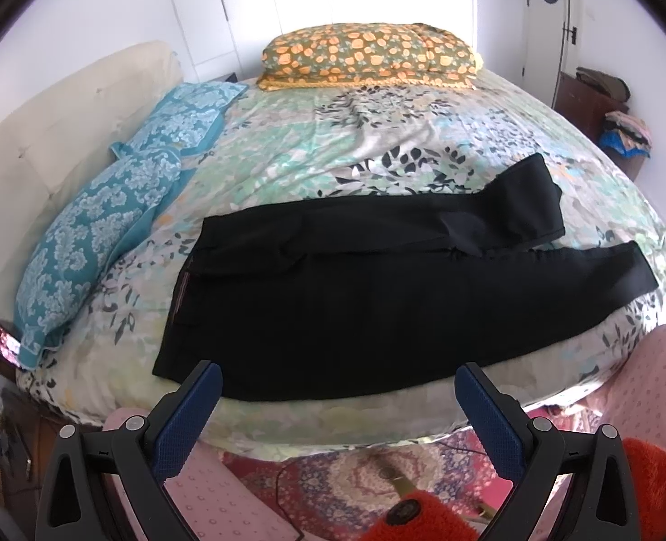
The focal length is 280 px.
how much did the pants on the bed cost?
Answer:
can't tell from the photo
quick check: the black pants @ (x=386, y=301) or the bed @ (x=386, y=133) closer to cam?
Answer:
the black pants
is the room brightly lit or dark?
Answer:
it's brightly lit, with the far wall looking nearly washed out.
In this image, which is closer: the surface at (x=263, y=289) or the rug @ (x=340, y=478)?
Answer:
the surface at (x=263, y=289)
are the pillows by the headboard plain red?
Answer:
no, they're blue with a pale floral pattern.
Please compare the surface at (x=403, y=184) and the surface at (x=496, y=243) and say which is nearer to the camera.
Answer:
the surface at (x=496, y=243)
distance from camera to the blue pillows @ (x=100, y=224)?
Answer:
51.4 centimetres
